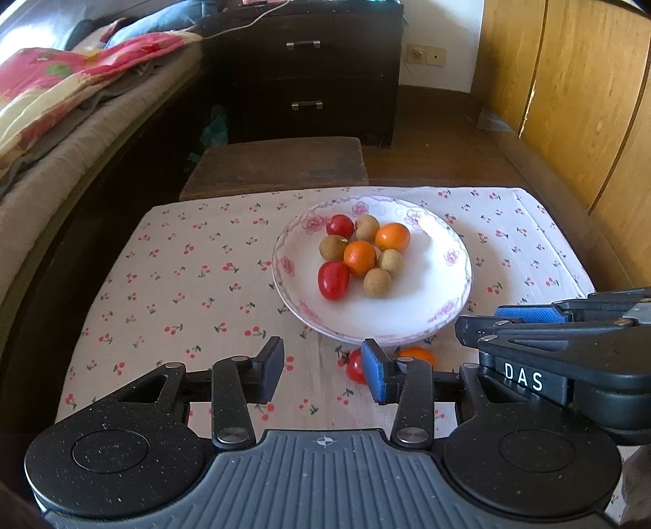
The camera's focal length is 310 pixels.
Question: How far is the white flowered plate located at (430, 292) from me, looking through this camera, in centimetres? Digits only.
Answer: 27.7

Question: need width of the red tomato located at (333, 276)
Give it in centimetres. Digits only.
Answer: 2.8

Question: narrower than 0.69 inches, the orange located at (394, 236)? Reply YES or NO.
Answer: NO.

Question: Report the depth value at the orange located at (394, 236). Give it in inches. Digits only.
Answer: 11.5

